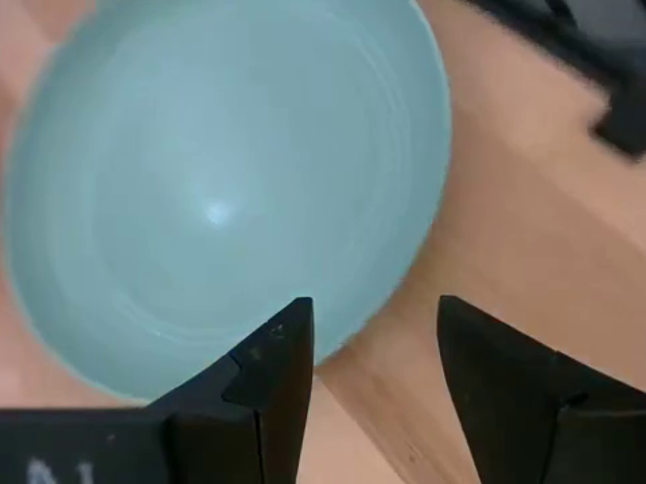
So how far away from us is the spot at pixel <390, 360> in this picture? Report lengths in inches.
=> roughly 7.8 in
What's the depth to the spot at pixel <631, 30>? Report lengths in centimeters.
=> roughly 19.8 cm
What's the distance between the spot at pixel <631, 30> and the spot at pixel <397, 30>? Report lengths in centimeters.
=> roughly 10.9 cm
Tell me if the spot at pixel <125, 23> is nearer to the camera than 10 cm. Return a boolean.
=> false
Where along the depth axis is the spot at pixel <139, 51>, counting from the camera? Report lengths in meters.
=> roughly 0.273 m
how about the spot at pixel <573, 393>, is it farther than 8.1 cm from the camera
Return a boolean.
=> false
